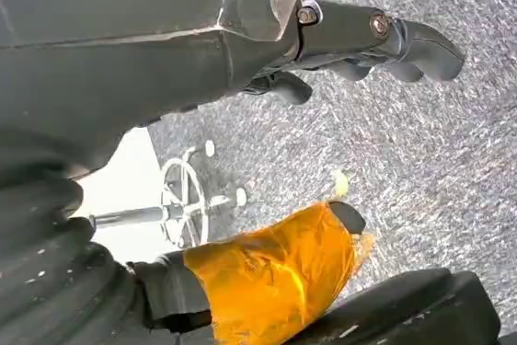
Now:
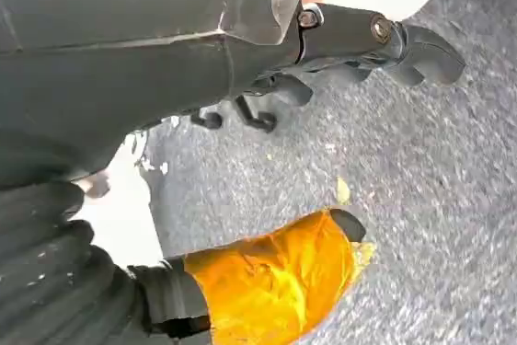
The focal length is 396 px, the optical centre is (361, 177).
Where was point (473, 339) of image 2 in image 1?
[453, 225]
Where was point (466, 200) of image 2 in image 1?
[472, 88]
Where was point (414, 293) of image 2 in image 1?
[400, 176]
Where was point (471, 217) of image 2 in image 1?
[473, 107]
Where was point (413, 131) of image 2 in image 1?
[426, 1]
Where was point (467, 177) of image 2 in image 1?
[478, 63]
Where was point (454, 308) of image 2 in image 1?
[439, 195]
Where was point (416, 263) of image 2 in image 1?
[407, 147]
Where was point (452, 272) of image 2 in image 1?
[442, 160]
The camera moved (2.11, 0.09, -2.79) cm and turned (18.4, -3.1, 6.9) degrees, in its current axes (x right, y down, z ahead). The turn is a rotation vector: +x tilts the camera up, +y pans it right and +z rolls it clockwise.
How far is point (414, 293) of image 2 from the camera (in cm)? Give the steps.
Same point in image 1: (400, 176)
Lens distortion: small
Corrected for the turn = (400, 176) rotated by (-18.4, 3.1, -6.9) degrees = (432, 301)
Parallax in x = 432 − 414 = 18 px
Pixels from centre = 432 − 361 = 71 px
Depth = (focal length × move right − pixels from centre × move ahead) / parallax = (396 × 2.11 − 71 × (-2.79)) / 18 = (835.56 − (-198.09)) / 18 = 1033.65 / 18 = 57.4 cm
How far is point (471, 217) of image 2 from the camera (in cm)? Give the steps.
Same point in image 1: (473, 107)
Lens distortion: small
Corrected for the turn = (473, 107) rotated by (-18.4, 3.1, -6.9) degrees = (494, 221)
Parallax in x = 494 − 471 = 23 px
Pixels from centre = 494 − 361 = 133 px
Depth = (focal length × move right − pixels from centre × move ahead) / parallax = (396 × 2.11 − 133 × (-2.79)) / 23 = (835.56 − (-371.07)) / 23 = 1206.63 / 23 = 52.5 cm
